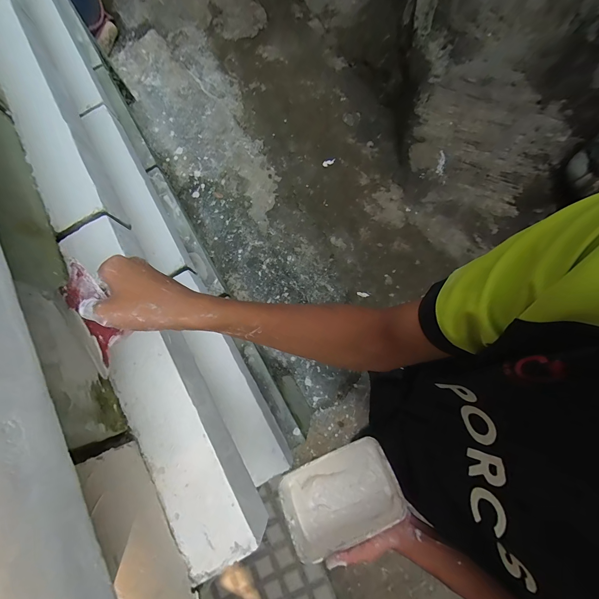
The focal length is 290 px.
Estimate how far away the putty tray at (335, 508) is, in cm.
43.9
